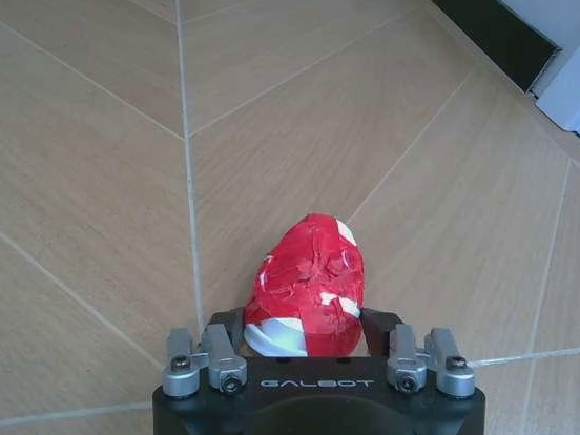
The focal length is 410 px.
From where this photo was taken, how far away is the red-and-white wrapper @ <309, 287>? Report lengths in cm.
Around 19.2 centimetres.
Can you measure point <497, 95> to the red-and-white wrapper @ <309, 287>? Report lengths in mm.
Around 449 millimetres.
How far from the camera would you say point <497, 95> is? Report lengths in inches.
Around 20.3 inches.
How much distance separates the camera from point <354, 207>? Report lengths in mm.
Around 313 millimetres.
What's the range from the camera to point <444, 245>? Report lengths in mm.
Around 309 millimetres.
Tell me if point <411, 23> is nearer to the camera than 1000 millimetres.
Yes.
